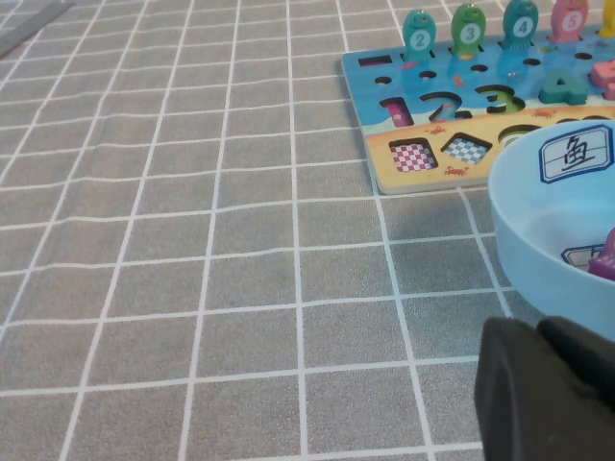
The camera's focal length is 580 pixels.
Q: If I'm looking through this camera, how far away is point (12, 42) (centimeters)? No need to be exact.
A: around 63 cm
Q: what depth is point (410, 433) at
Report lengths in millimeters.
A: around 247 mm
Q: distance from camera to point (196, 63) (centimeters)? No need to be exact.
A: around 55 cm
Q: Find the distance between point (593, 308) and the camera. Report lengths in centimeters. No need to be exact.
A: around 24 cm
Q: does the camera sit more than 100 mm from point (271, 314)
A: yes
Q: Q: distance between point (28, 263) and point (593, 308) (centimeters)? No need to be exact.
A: around 31 cm
